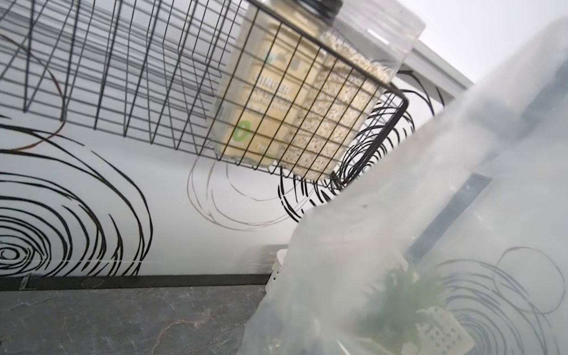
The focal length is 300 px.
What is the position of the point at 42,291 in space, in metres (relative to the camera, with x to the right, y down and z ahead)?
(-0.287, 0.128, 0.372)

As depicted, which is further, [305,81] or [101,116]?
[101,116]

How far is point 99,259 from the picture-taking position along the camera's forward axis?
42.8 cm

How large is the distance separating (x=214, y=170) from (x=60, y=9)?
0.709 ft

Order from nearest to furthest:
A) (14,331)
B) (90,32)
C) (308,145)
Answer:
1. (308,145)
2. (90,32)
3. (14,331)

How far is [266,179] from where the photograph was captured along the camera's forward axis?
457 mm

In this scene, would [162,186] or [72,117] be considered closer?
[72,117]

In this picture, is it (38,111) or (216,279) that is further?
(216,279)

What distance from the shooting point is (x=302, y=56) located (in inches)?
6.57

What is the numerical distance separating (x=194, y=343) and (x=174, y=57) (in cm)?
32.9

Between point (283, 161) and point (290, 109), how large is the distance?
36 millimetres

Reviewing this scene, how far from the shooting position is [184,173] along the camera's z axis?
403 millimetres

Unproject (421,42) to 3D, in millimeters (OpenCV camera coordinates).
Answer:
(179, -162, 381)

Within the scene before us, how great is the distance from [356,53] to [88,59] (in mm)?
251

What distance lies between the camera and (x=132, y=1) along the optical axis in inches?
10.23

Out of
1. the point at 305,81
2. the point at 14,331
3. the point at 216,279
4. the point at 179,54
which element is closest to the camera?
the point at 305,81

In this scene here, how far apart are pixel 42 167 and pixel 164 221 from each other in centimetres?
14.7

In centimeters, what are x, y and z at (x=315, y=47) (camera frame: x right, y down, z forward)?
(1.8, -6.7, 16.6)

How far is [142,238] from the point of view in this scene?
0.44m

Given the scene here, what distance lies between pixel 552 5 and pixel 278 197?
521mm

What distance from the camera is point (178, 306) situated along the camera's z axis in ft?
1.40

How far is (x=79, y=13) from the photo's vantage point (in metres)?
0.26

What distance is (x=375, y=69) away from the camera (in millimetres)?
191
